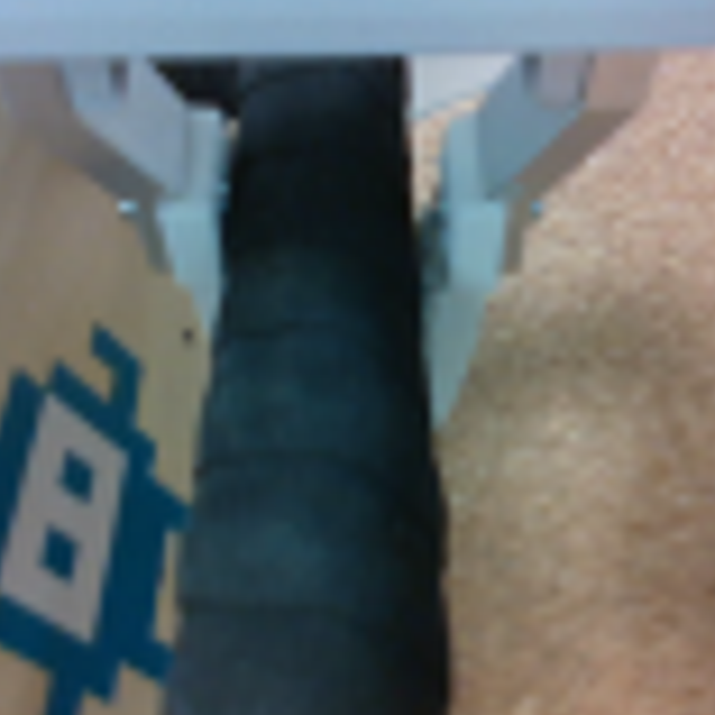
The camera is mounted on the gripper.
Can you tell me whether the blue-and-white marker @ x=68, y=508 or point x=87, y=224 is closer to the camera?
The closer one is the blue-and-white marker @ x=68, y=508.
Does point x=517, y=554 appear closer to the camera than point x=13, y=453 in this picture?
no
What's the z-distance of point x=655, y=609 from the camera? Give it in cm.
Roughly 22.2 cm.
